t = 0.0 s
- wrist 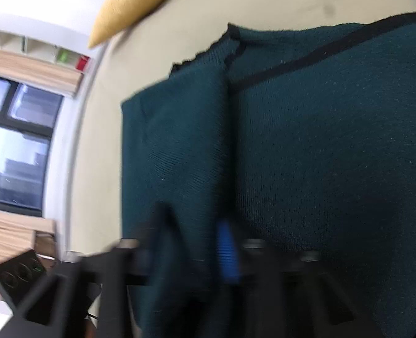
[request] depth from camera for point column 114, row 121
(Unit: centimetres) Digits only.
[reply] 32.4
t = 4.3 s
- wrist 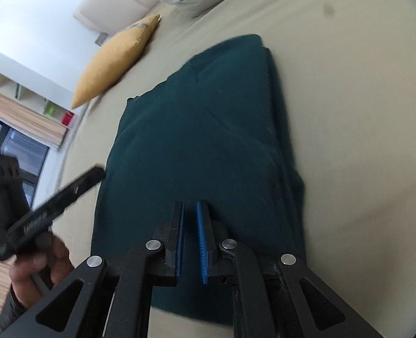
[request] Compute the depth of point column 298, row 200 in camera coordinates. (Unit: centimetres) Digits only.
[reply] 11.3
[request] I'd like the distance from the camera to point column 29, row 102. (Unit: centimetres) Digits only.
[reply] 173.3
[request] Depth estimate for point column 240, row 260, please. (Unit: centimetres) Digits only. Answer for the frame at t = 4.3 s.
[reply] 7.0
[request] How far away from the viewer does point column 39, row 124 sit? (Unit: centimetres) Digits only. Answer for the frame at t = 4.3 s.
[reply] 191.4
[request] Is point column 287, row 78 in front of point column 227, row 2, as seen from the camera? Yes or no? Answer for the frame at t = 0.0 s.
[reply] yes
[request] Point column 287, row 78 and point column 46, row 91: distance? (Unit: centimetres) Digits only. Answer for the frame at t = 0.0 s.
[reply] 310.1
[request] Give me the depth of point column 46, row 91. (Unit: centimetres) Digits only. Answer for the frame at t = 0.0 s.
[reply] 183.9
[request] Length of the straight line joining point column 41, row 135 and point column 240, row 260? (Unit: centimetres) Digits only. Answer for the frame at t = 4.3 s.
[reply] 311.2
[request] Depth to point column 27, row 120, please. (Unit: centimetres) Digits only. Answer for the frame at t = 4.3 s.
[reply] 176.4
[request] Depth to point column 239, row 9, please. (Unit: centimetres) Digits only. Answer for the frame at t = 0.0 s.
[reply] 16.1
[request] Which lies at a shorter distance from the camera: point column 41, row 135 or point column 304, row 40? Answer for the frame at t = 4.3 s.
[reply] point column 304, row 40
